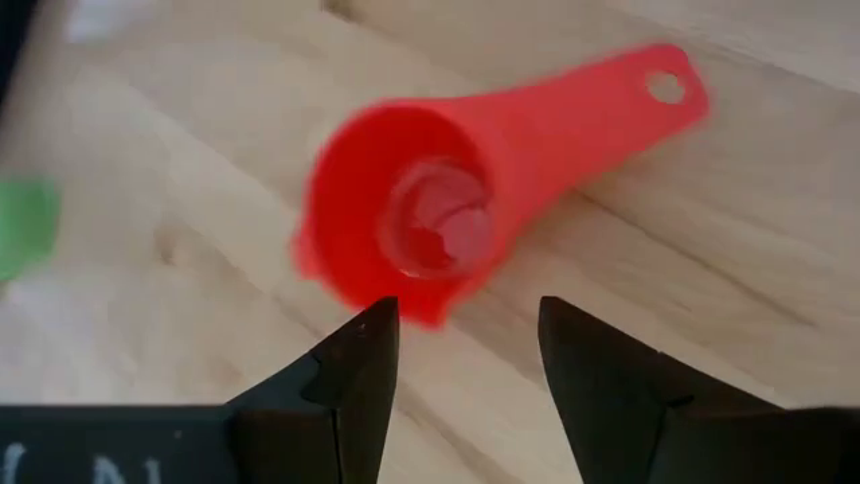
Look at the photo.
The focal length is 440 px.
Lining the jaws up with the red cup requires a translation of 0.8 cm to the left and 2.4 cm up.
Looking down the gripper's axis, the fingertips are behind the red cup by 8.1 cm.
